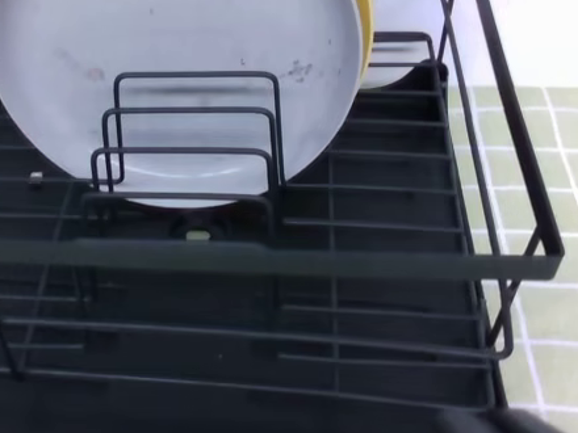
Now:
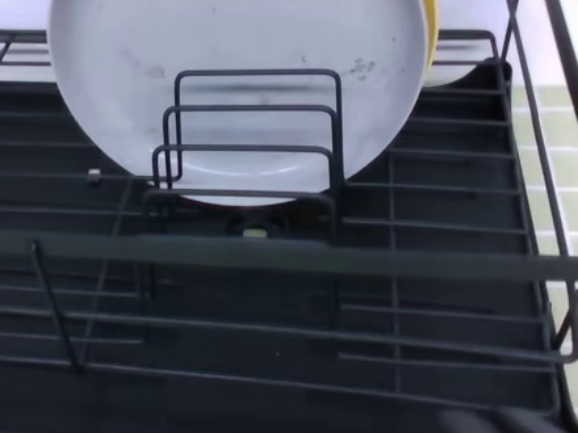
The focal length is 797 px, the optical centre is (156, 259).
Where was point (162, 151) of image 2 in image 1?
[101, 154]
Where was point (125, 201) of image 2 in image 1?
[66, 204]
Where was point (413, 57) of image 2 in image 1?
[348, 59]
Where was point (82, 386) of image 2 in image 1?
[23, 393]
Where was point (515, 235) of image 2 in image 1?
[451, 234]
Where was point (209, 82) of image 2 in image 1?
[149, 83]
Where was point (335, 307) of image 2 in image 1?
[277, 308]
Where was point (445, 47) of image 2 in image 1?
[382, 49]
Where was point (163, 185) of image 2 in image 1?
[103, 188]
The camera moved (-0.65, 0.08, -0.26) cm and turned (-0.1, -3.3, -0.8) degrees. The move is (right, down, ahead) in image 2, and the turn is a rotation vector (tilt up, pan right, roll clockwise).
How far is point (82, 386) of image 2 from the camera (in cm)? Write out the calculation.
Same point in image 1: (23, 393)
Lens distortion: small
Without the rotation = (23, 393) rotated by (0.1, 3.3, 0.8) degrees = (68, 389)
Parallax in x = 68 - 82 = -14 px
Pixels from centre = 68 - 156 = -88 px
Depth = (focal length * move right - pixels from centre * move ahead) / parallax = (797 * (-0.65) - (-88) * (-0.26)) / (-14) = (-518.05 - 22.88) / (-14) = -540.93 / (-14) = 38.6 cm
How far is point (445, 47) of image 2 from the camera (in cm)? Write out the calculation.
Same point in image 1: (382, 49)
Lens distortion: small
Without the rotation = (382, 49) rotated by (0.1, 3.3, 0.8) degrees = (436, 47)
Parallax in x = 436 - 445 = -9 px, too small to triangulate
Depth ≈ 48.7 cm
